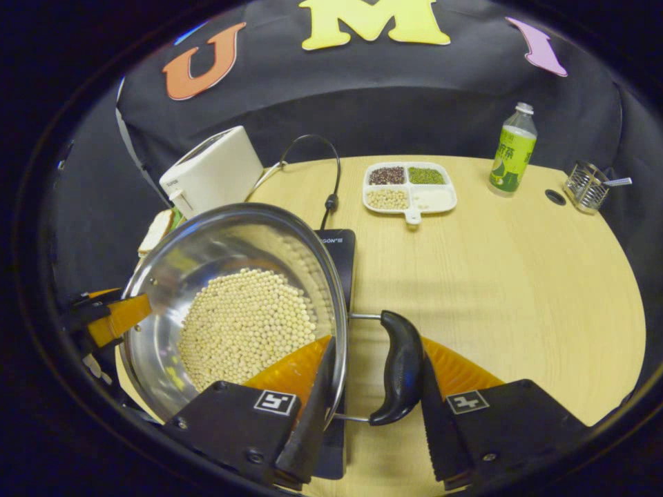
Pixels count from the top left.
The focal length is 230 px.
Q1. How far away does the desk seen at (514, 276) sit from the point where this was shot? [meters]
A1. The desk seen at (514, 276) sits about 0.219 m away.

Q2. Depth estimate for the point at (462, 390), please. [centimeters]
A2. Close to 6.2 cm.

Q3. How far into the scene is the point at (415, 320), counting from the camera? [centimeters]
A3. About 22.5 cm from the camera.

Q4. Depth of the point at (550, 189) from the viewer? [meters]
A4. 0.300 m or so.

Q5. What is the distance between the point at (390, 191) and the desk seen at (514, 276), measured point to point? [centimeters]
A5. The distance is about 25.1 cm.

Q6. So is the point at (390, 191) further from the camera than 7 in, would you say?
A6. yes

